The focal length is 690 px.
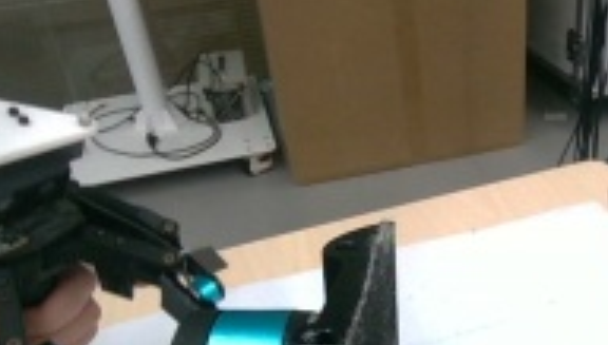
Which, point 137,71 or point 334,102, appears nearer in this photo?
point 334,102

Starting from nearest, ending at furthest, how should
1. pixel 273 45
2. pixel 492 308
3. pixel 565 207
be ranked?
1. pixel 492 308
2. pixel 565 207
3. pixel 273 45

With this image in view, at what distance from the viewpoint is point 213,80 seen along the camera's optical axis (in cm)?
238.9

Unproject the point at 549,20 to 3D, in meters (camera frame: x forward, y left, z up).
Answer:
(2.282, -0.826, 0.519)

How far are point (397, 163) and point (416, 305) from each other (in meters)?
1.55

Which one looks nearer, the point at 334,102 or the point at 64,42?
the point at 334,102

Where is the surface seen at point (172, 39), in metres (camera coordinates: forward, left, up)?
(2.540, 0.425, 0.441)

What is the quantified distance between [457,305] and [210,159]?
164.0 centimetres

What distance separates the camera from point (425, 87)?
6.561 feet

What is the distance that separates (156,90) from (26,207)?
6.535 ft

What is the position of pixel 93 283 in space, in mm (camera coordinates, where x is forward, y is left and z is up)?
(398, 111, -61)

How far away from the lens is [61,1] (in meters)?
2.52

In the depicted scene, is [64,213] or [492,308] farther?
[492,308]

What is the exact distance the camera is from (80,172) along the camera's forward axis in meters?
2.17

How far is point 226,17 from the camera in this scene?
2535 mm

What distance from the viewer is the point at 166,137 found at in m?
2.29

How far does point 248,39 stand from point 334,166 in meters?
0.73

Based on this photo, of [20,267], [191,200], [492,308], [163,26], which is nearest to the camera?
[20,267]

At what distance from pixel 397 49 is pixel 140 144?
2.842 feet

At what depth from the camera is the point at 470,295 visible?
558mm

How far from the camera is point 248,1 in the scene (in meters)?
2.53

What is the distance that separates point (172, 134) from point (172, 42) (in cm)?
40.4

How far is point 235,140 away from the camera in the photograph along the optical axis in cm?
221.5
